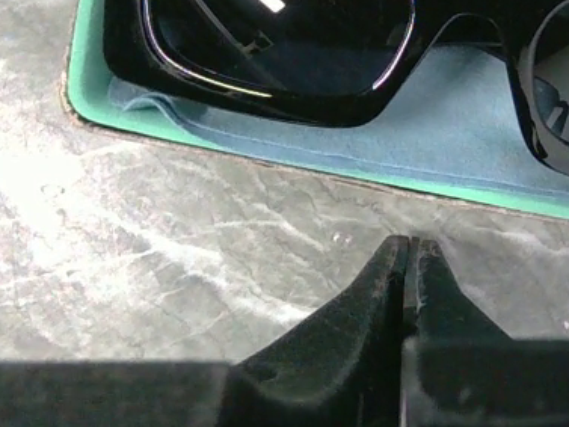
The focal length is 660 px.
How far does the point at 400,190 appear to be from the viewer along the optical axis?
149 millimetres

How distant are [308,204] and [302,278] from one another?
0.058 feet

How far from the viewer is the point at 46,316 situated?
17.2cm

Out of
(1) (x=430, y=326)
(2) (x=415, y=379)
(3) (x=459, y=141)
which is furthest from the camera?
(3) (x=459, y=141)

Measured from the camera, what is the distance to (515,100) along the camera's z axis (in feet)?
0.393

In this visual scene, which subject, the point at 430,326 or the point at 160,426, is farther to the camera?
the point at 430,326

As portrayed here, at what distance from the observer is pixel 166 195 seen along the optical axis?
16.3 centimetres

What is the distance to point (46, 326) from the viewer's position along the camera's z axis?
0.172 m

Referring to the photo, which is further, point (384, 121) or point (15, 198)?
point (15, 198)

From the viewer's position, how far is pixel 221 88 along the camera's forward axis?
5.28 inches

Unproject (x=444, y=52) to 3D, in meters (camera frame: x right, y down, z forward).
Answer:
(0.033, -0.033, 0.130)

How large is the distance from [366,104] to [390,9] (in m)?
0.019

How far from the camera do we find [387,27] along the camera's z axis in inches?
4.84

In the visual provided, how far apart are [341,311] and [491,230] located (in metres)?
0.063

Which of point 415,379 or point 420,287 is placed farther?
point 420,287

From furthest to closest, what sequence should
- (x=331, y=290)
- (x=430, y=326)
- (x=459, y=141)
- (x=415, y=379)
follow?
(x=331, y=290) → (x=459, y=141) → (x=430, y=326) → (x=415, y=379)

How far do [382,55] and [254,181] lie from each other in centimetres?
4.8

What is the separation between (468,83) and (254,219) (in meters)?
0.060

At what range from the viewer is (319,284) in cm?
15.8

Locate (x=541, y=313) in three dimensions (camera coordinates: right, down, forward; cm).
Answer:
(6.0, 2.4, 14.8)

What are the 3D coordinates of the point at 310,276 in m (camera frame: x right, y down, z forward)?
(0.007, 0.015, 0.158)

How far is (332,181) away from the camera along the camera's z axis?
0.509 ft

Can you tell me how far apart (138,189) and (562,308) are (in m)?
0.104
